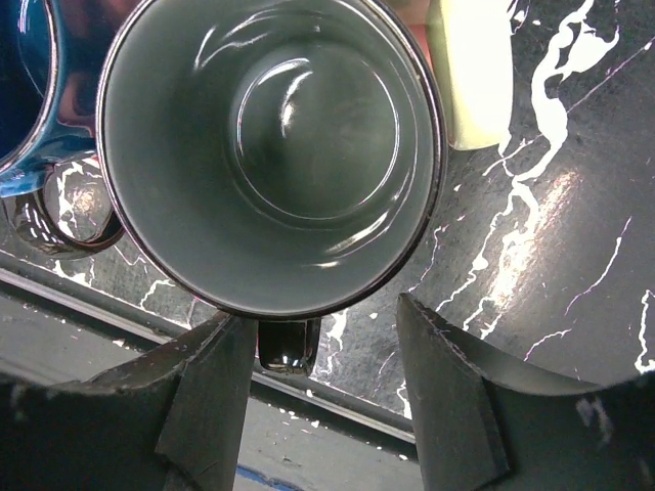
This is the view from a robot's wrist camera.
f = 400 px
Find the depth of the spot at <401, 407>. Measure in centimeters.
That's 23.0 centimeters.

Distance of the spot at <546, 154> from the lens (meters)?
Maybe 0.174 meters.

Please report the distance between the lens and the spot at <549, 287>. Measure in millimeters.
The spot at <549, 287> sits about 194 millimeters away.

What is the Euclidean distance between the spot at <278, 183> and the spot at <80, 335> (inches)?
Best guess: 7.3 inches.

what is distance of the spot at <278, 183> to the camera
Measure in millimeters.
It's 133 millimeters away.

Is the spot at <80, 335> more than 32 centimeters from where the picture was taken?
no

